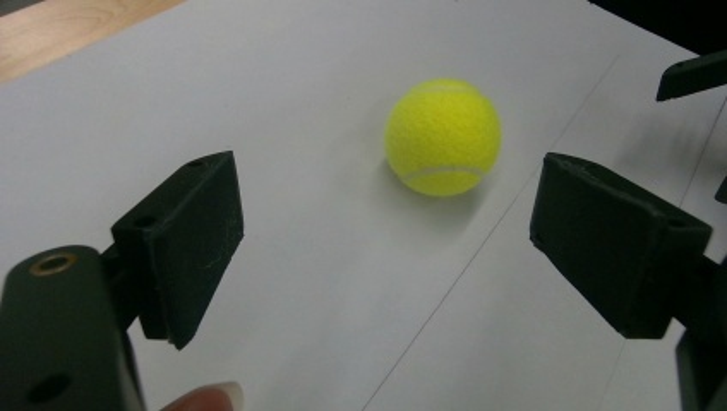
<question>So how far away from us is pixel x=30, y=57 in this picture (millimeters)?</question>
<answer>Roughly 284 mm from the viewpoint.</answer>
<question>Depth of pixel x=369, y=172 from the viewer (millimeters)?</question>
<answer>The camera is 241 mm from pixel x=369, y=172.</answer>
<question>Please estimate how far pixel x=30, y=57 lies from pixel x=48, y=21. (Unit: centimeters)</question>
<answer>Roughly 4.4 cm in a straight line.</answer>
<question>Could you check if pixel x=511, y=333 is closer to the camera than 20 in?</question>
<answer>Yep</answer>
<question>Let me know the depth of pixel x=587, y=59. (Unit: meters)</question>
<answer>The camera is 0.335 m from pixel x=587, y=59.</answer>
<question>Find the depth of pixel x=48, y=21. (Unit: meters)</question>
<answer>About 0.305 m from the camera.</answer>
